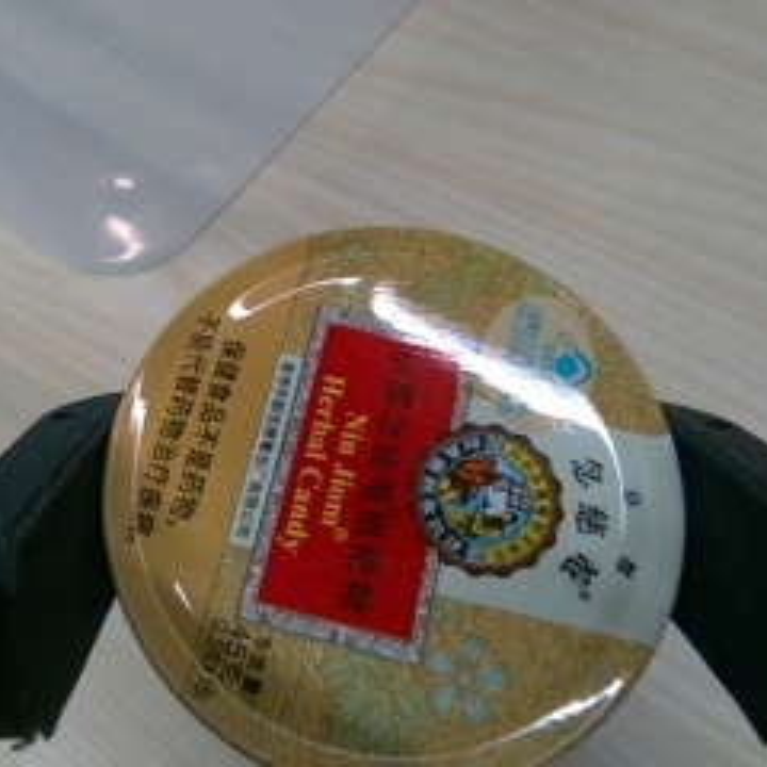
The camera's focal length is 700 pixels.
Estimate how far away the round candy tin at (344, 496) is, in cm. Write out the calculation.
Physical span: about 6.0 cm
Edge pixels: (107, 496), (679, 496)
Span in the image = 679 - 107 = 572 px
Distance from the camera = focal length * physical span / span in the image = 700 * 6.0 / 572 = 7.3 cm
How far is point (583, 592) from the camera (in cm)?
6.7
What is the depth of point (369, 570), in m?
0.07
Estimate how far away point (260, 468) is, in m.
0.07
